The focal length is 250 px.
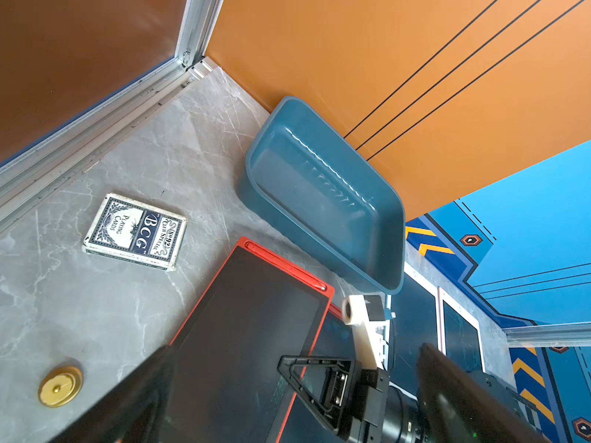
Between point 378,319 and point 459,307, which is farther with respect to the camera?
point 459,307

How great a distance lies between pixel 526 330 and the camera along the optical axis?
797 mm

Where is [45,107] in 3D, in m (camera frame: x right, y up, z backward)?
(-0.288, 0.124, -0.287)

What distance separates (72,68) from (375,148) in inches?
19.64

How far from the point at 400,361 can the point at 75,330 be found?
0.50 metres

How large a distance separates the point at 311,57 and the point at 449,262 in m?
0.62

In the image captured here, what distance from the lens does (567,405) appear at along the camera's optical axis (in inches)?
26.30

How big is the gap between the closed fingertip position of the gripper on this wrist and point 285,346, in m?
0.23

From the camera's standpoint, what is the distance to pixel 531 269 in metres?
0.63

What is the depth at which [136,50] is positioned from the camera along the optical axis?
14.46 inches

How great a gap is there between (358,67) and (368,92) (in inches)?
1.75

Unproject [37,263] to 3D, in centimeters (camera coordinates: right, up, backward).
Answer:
(-25.1, -3.8, -24.3)

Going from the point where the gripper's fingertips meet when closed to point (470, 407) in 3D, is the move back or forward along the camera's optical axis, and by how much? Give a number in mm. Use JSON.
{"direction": "back", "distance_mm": 25}

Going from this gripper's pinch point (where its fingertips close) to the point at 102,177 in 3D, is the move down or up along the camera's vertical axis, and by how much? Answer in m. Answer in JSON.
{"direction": "up", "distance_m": 0.099}

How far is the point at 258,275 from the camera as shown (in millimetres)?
333

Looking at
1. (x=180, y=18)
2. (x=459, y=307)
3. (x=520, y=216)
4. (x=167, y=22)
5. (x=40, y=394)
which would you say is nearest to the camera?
(x=40, y=394)

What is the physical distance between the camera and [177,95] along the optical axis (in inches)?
15.89

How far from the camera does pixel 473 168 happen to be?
499mm

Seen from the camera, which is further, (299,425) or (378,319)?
(299,425)

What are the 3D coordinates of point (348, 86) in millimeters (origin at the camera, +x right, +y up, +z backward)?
(100, 239, -464)

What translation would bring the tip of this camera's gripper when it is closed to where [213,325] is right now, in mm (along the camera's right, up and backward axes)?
(-95, -63, -193)

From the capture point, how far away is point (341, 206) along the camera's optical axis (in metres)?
0.54

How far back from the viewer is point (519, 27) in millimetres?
339

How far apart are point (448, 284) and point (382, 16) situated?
2.108 feet

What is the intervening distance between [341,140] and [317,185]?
10.0 centimetres

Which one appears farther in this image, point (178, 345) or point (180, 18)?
point (180, 18)

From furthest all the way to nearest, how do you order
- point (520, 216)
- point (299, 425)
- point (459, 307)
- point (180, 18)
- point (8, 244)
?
1. point (459, 307)
2. point (520, 216)
3. point (180, 18)
4. point (299, 425)
5. point (8, 244)
